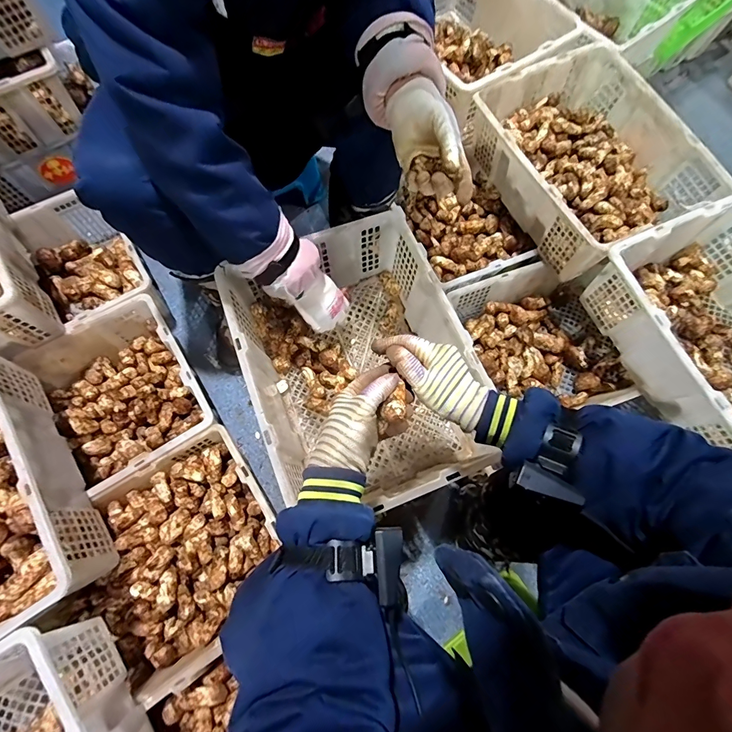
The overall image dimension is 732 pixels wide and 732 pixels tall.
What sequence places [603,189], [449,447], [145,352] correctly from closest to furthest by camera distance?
[449,447] < [603,189] < [145,352]

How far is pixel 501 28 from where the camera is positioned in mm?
1076

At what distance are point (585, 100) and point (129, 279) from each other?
122.2 cm

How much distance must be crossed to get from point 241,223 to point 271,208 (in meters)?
0.061

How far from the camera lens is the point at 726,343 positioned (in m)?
0.794

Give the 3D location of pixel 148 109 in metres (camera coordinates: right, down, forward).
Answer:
(-0.231, -0.272, 0.406)

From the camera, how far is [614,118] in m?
0.918

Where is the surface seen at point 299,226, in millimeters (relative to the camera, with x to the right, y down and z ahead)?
(-198, -418, 1137)

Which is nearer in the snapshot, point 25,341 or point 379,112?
point 379,112

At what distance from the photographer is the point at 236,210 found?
486 millimetres

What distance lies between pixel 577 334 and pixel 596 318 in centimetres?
21.6

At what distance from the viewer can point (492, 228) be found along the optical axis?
1.011 m

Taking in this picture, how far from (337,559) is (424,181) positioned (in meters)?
0.458

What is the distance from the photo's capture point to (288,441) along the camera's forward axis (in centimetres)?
67.4

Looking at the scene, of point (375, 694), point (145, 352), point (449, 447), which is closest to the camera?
point (375, 694)

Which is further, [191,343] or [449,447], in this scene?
[191,343]

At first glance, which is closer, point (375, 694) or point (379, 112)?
point (375, 694)

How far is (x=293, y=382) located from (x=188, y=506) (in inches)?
11.95

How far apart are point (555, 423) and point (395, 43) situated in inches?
20.15

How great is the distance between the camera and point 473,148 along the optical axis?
97.7cm

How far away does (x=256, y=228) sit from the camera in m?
0.506

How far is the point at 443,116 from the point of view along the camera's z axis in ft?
1.557

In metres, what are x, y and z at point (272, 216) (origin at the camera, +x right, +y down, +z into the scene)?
(-0.132, -0.211, 0.536)
